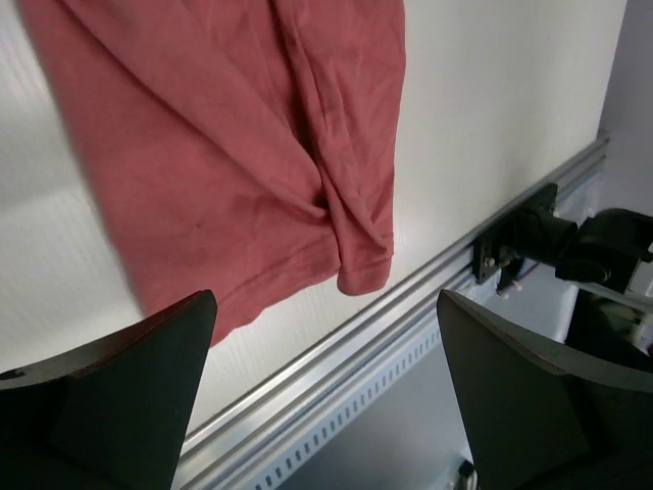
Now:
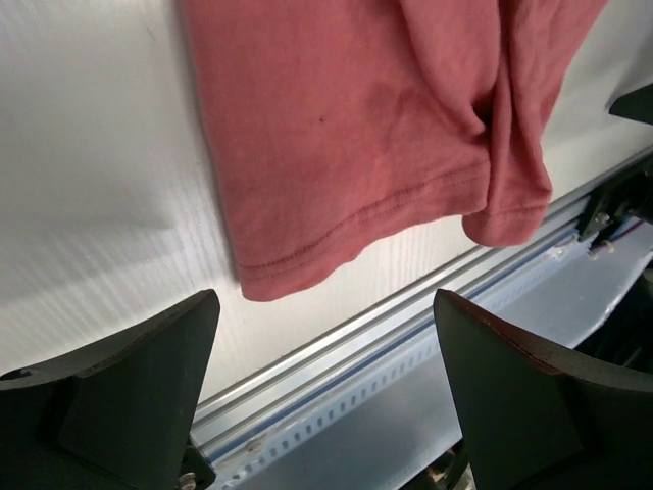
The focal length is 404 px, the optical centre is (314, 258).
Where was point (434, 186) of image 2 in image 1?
[297, 257]
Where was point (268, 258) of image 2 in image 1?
hidden
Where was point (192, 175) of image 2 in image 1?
[110, 273]
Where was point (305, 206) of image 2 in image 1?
[197, 285]
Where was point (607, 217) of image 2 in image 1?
[493, 261]
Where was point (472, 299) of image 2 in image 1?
[389, 346]
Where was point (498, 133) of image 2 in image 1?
[334, 214]
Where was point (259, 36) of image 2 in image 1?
[140, 184]
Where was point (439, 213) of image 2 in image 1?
[307, 277]
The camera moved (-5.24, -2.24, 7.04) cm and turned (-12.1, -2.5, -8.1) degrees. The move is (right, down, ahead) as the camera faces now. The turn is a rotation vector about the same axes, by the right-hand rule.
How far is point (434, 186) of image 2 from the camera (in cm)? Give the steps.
Match in image 1: (297, 257)
Lens distortion: small
Corrected for the turn = (297, 257) rotated by (12.1, 2.5, 8.1) degrees = (321, 169)
Shift in x = 321 - 434 = -113 px
Pixels from centre = 321 - 314 = 7 px
Depth = (focal length * move right - pixels from centre * move ahead) / shift = (404 * (-5.24) - 7 * 7.04) / (-113) = (-2116.96 - 49.28) / (-113) = -2166.24 / (-113) = 19.2 cm
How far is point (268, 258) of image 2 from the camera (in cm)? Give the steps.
Match in image 1: hidden, so can't triangulate
Estimated depth: about 17.6 cm
